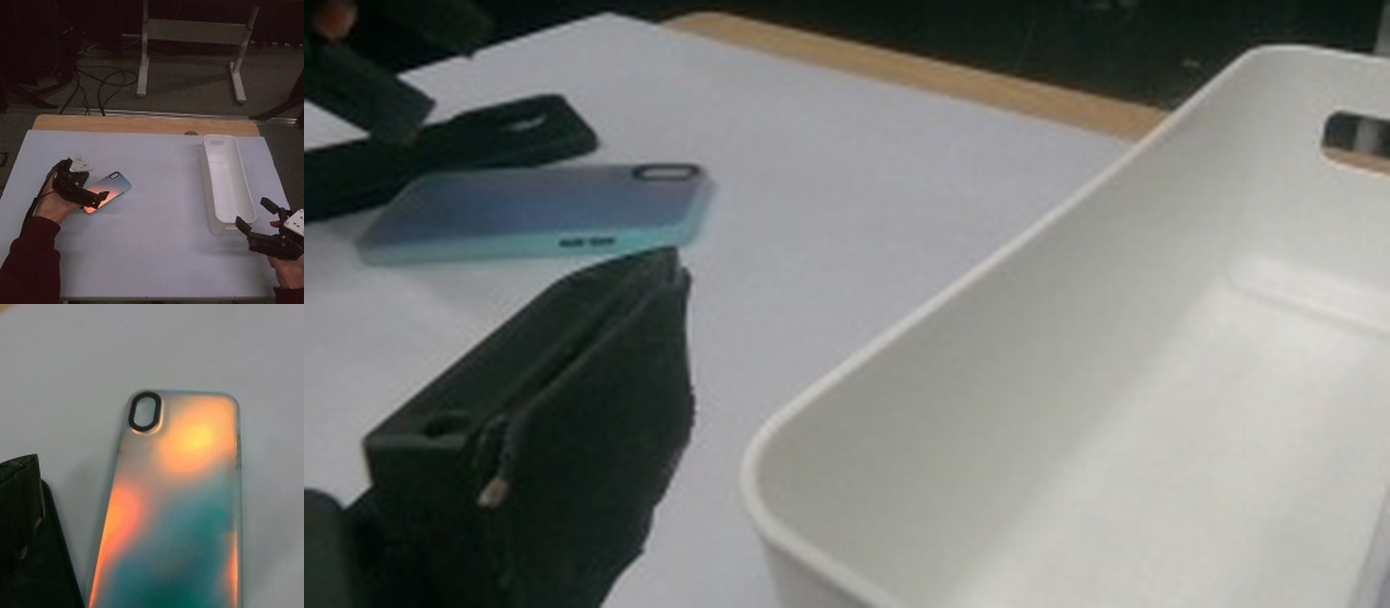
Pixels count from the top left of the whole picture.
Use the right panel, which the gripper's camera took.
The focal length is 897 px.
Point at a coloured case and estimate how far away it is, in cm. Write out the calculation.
Position in the image: (537, 216)
Edge pixels: (374, 220), (706, 205)
Size in the image = sqrt((706 - 374)^2 + (220 - 205)^2) = 332 px
True size: about 15.3 cm
Depth = focal length * true size / size in the image = 897 * 15.3 / 332 = 41.3 cm
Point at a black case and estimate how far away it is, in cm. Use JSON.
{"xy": [425, 161], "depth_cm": 45.9}
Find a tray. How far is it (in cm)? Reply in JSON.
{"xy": [1021, 252], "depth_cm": 21.0}
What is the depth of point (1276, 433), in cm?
28.7
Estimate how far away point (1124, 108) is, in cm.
58.4
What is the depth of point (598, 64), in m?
0.62
